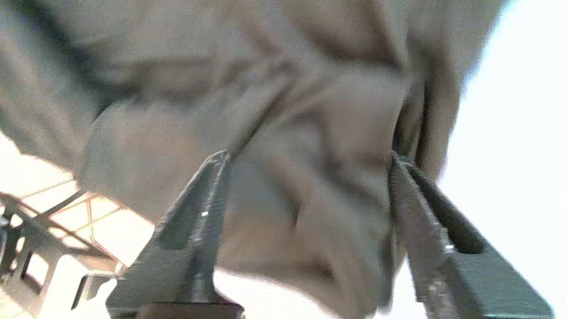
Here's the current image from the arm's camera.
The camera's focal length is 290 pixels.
Input: Let me know the depth of point column 480, row 187. Use millimeters.
Output: It's about 131mm away.
Input: Give the depth of point column 64, row 292 relative to the camera. Use millimeters.
Output: Roughly 446mm from the viewpoint.
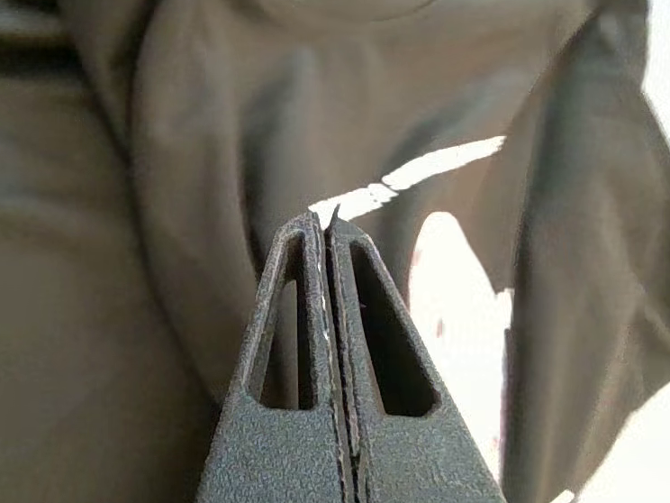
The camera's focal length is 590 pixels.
Input: Let me know the depth of point column 275, row 431. Use millimeters.
Output: It's about 81mm away.
Input: Give the depth of point column 338, row 41 relative to the camera. Use millimeters.
Output: Roughly 208mm from the viewpoint.
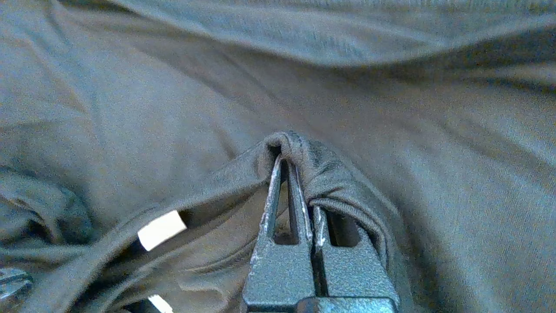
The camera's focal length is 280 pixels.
Input: Let me know the depth of point column 193, row 86. Use millimeters.
Output: It's about 178mm away.
Input: Give the depth of the shirt @ column 130, row 109 relative to the camera. Use millimeters.
Output: Roughly 182mm from the viewpoint.
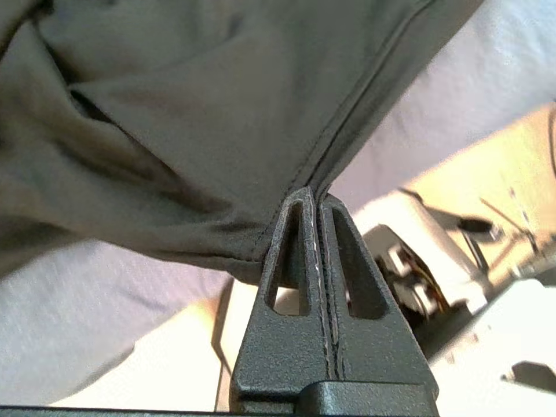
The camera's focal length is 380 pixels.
Input: Let me know the depth of the garment @ column 141, row 116. Use millimeters.
Output: It's about 194mm away.
Input: Give the depth of point column 205, row 20 relative to the camera. Use millimeters.
Output: Roughly 208mm from the viewpoint.
